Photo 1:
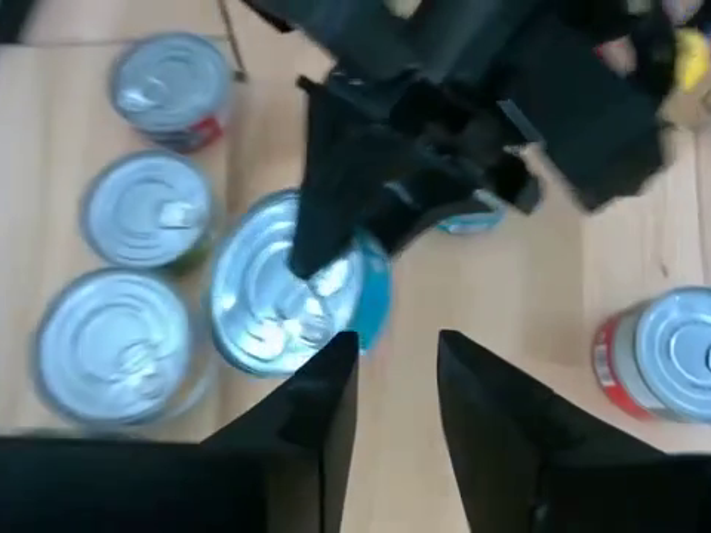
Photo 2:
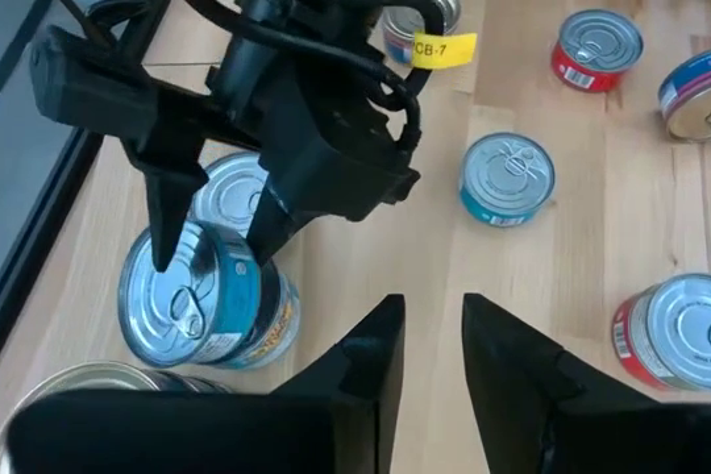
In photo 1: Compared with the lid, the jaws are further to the left in the image.
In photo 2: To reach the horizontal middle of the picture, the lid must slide right.
